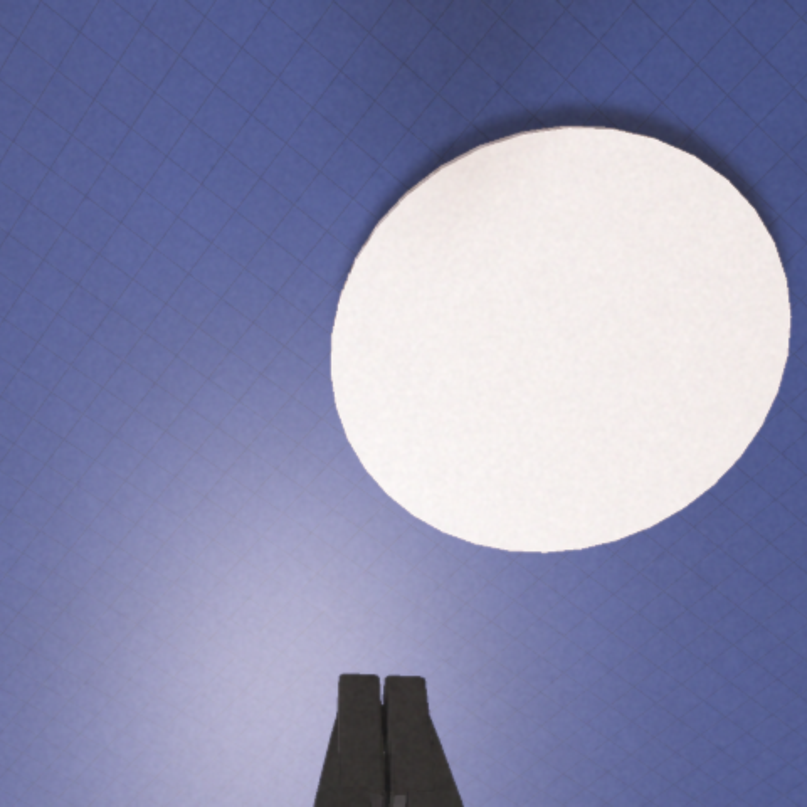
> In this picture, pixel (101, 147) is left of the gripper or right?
left
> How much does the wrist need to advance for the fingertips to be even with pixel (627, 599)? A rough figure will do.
75 mm
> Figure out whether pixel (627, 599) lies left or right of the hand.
right
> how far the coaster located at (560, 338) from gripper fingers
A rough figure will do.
90 mm
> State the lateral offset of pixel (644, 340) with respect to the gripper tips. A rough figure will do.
right: 60 mm
